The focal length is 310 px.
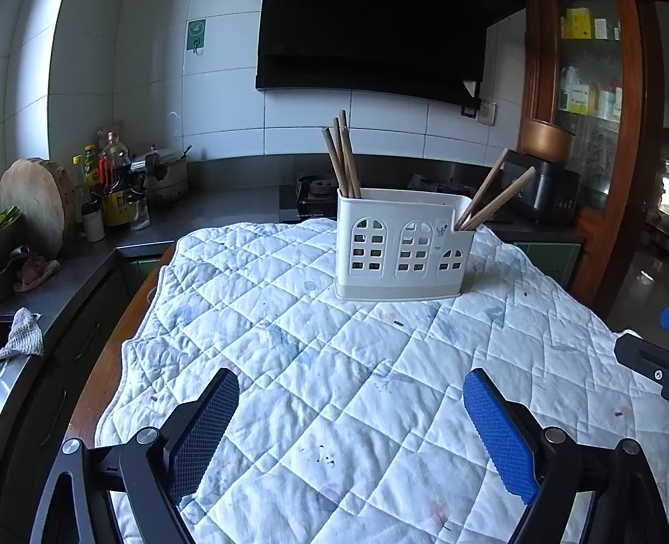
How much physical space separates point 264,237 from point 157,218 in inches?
17.68

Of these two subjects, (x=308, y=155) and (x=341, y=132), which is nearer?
(x=341, y=132)

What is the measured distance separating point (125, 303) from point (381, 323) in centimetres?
67.7

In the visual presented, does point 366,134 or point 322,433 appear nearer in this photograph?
point 322,433

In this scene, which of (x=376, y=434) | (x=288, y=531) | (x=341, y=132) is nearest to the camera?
(x=288, y=531)

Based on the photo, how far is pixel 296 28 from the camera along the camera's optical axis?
2.646 ft

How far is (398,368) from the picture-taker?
12.20 inches

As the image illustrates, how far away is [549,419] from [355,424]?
206 mm

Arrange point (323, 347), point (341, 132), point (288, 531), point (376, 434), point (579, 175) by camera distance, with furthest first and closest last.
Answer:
point (579, 175) > point (323, 347) > point (341, 132) > point (376, 434) > point (288, 531)

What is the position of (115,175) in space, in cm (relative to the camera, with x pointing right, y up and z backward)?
(-63.1, 28.4, -68.1)

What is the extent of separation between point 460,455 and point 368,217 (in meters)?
0.280

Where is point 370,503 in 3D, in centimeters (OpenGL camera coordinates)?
(2.4, -17.1, -17.9)

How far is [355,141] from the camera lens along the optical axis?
3.729 ft

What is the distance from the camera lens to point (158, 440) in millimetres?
63

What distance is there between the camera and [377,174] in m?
1.190

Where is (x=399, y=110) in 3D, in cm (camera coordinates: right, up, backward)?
(25.4, 65.6, -109.4)

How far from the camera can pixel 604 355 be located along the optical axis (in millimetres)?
298

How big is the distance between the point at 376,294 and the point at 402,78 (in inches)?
38.12

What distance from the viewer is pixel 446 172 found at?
48.26 inches

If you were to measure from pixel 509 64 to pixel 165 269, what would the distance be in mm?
1567

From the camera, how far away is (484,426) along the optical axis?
0.085 m

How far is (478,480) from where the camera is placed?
0.186 metres

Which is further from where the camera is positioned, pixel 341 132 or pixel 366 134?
pixel 366 134
